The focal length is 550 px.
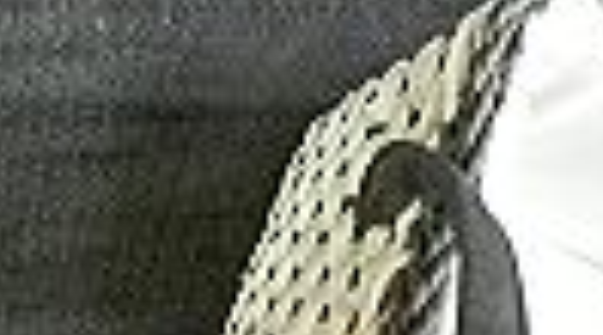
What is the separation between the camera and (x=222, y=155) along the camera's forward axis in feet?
1.030

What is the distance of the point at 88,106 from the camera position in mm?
294

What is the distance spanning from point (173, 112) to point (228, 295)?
0.107 meters

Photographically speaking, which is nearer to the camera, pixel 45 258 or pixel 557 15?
pixel 557 15

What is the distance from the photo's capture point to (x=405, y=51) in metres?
0.372

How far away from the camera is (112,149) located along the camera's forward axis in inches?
11.54

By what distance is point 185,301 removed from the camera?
28.8cm

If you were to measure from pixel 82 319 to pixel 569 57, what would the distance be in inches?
9.57

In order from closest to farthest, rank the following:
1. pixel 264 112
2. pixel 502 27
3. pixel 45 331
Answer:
pixel 502 27, pixel 45 331, pixel 264 112

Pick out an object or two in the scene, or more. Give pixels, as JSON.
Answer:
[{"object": "basket", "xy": [325, 331]}]

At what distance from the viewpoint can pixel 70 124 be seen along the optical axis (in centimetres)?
28.8

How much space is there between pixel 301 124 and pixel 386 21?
0.315ft

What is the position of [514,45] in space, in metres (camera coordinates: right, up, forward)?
(0.061, 0.035, 0.166)

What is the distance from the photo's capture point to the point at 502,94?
0.164 m

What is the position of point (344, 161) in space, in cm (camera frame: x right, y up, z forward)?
(1.8, 0.2, 24.0)

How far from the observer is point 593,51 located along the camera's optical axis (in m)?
0.184

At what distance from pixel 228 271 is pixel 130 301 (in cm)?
5.5

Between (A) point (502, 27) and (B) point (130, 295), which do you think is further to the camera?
(B) point (130, 295)
